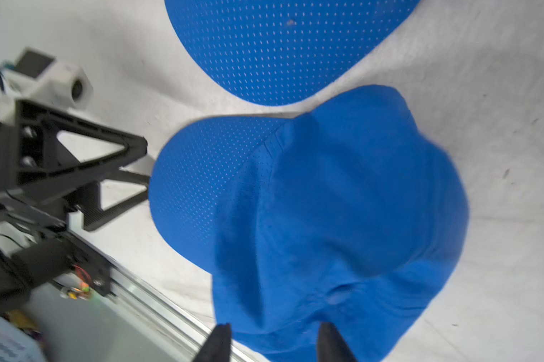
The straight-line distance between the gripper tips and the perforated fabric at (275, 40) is 16.8 centimeters.
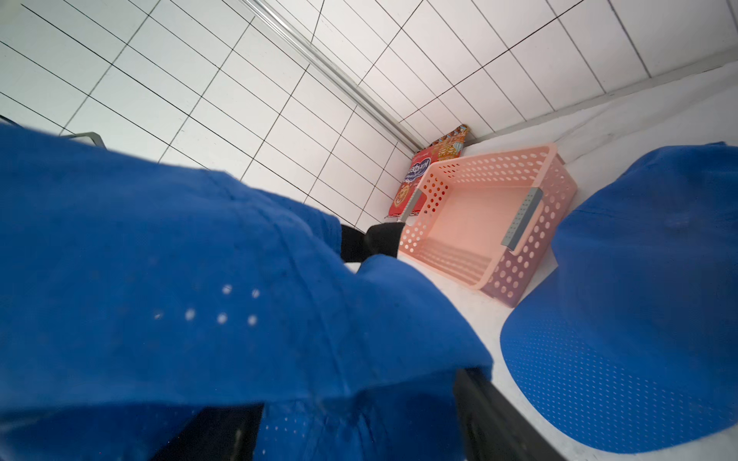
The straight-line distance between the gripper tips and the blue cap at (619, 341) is 25.6 centimeters.
